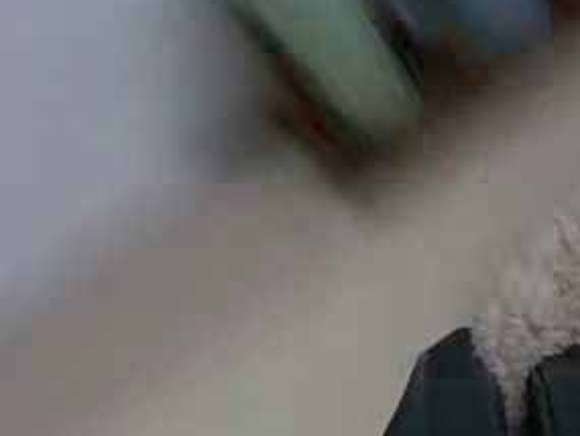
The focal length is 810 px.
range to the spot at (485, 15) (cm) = 41.5
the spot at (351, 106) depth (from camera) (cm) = 42.1
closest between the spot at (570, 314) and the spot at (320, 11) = spot at (570, 314)
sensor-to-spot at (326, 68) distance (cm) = 39.7
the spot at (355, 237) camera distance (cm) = 40.1
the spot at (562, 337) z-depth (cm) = 8.4
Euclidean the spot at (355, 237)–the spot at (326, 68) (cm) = 8.3
